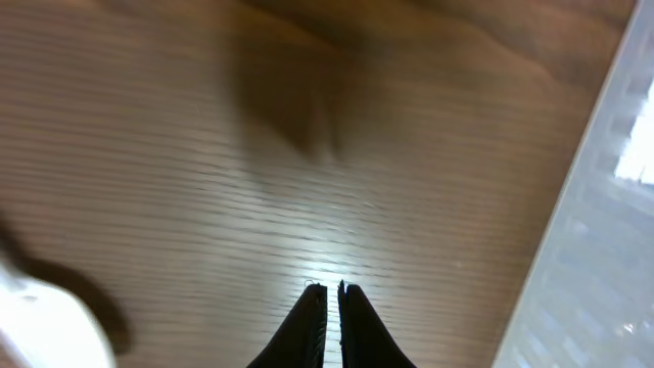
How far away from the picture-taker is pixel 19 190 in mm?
126

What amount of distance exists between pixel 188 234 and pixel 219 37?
78mm

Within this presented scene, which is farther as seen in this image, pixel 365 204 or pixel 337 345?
pixel 337 345

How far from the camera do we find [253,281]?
0.479ft

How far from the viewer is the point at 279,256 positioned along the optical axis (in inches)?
5.61

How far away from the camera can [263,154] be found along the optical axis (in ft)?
0.42

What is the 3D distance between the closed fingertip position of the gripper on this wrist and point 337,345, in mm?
76

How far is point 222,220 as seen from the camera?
135 millimetres

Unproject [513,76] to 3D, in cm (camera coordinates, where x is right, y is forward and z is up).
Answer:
(6.9, 12.3, 4.1)

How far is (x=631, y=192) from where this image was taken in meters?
0.14

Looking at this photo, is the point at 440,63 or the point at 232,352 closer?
the point at 440,63

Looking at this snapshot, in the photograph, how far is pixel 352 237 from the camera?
5.57 inches

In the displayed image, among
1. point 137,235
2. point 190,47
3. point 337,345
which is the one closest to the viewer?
point 190,47

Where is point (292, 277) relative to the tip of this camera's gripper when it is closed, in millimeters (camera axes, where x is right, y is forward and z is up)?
(-15, 51, -7)

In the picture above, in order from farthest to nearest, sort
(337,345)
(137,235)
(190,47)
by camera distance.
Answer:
(337,345), (137,235), (190,47)

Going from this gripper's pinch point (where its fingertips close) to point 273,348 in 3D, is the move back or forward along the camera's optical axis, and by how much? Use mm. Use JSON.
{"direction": "back", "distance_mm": 36}

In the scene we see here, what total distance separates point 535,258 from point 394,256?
6.6cm

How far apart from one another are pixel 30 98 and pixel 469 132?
0.16 m

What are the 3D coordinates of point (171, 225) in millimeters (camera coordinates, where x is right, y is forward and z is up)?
(-65, 135, -17)

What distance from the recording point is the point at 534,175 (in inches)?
5.39

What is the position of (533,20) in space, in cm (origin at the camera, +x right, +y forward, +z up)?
(7.3, 11.7, 5.8)

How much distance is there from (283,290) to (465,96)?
0.11 meters

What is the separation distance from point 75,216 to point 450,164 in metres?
0.15

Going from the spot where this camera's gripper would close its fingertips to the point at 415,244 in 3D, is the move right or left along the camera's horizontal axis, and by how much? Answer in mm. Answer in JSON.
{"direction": "right", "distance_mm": 38}

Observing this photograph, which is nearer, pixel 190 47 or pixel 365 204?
pixel 190 47

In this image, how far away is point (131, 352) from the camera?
15.5 centimetres

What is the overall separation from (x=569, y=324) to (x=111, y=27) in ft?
0.77
